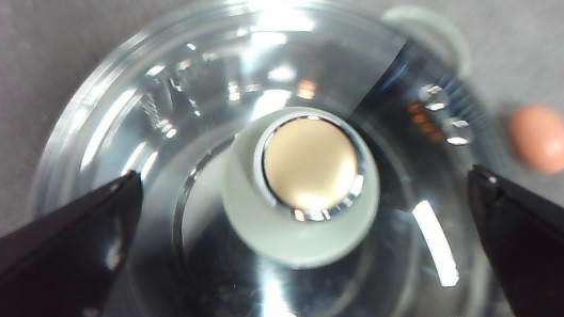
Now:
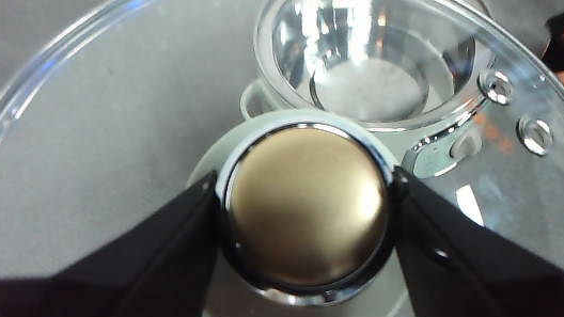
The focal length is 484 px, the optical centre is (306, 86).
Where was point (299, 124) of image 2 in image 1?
moved
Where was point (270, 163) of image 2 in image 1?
moved
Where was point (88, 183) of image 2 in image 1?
out of view
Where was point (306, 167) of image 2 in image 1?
moved
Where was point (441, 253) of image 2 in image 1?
on the gripper
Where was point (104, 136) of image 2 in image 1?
out of view
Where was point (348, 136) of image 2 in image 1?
moved
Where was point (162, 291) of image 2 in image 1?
on the gripper
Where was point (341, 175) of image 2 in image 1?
moved
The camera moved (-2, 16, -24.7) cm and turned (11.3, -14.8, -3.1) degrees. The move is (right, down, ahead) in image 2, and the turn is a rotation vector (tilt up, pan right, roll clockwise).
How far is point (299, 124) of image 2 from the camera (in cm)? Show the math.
Match in image 1: it moved, so can't triangulate
Estimated depth ≈ 11.8 cm
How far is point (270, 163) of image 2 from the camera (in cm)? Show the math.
Match in image 1: it moved, so can't triangulate
Estimated depth ≈ 11.2 cm
